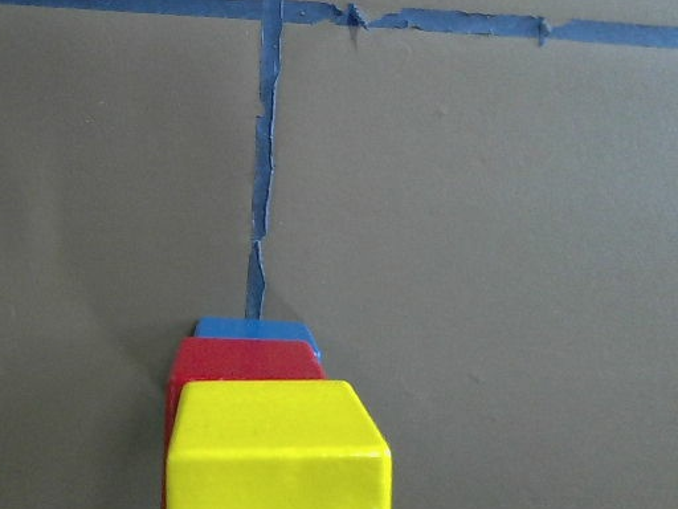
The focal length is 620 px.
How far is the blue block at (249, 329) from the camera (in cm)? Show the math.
Actual size ≈ 5.3 cm
Endpoints: (201, 320), (315, 342)
Size in pixels = sqrt((315 - 201)^2 + (342 - 320)^2) = 116 px
Distance from the camera = focal length * actual size / size in pixels = 620 * 5.3 / 116 = 28.3 cm
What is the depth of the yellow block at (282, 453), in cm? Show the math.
Actual size ≈ 5.1 cm
Endpoints: (168, 453), (389, 453)
Size in pixels = 389 - 168 = 221 px
Distance from the camera = focal length * actual size / size in pixels = 620 * 5.1 / 221 = 14.3 cm
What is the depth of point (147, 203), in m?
0.282
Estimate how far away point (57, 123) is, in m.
0.278
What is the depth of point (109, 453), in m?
0.289
